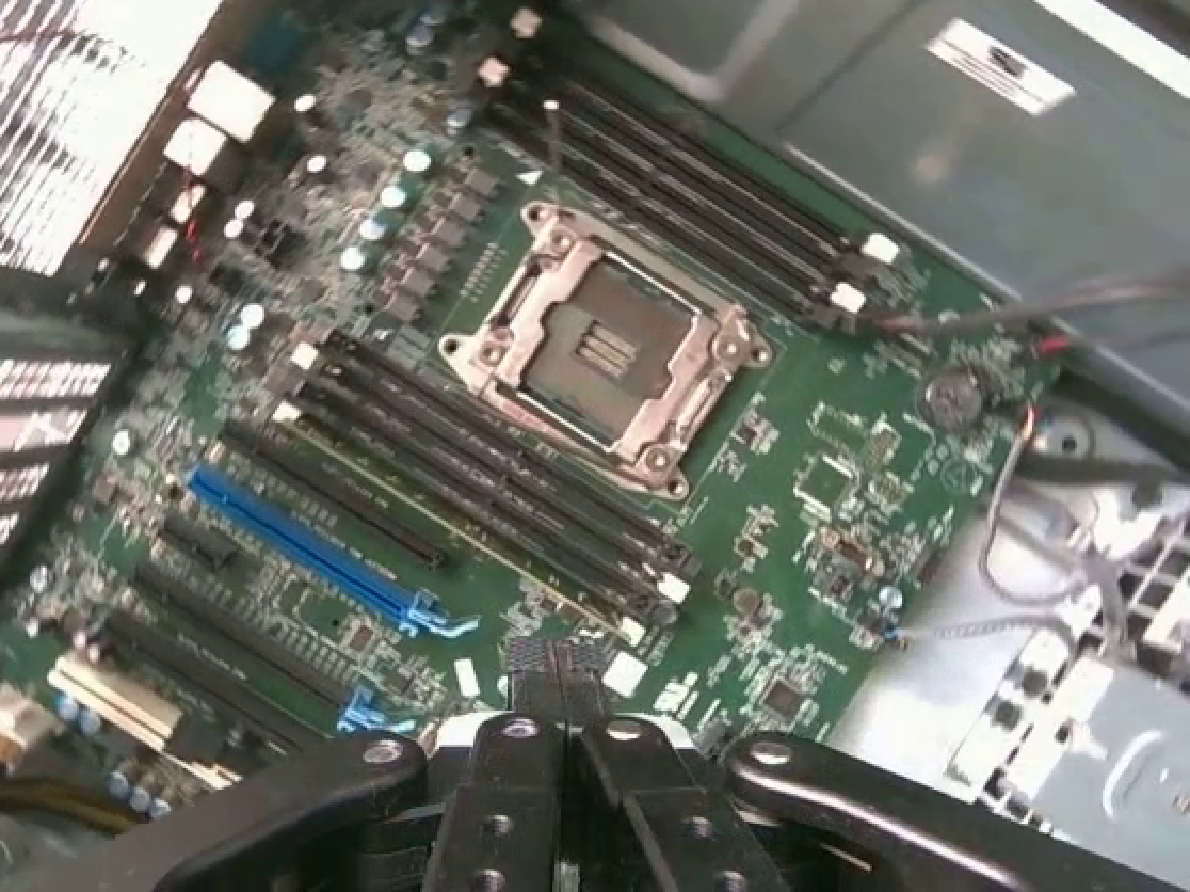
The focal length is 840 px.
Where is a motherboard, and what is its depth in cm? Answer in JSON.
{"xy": [515, 359], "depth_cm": 29.5}
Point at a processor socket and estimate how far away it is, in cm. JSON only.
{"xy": [604, 348], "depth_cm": 29.9}
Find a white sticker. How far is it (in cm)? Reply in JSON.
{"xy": [988, 60], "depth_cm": 19.3}
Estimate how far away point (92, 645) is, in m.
0.295
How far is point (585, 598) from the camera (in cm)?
29.9
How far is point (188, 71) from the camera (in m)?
0.267
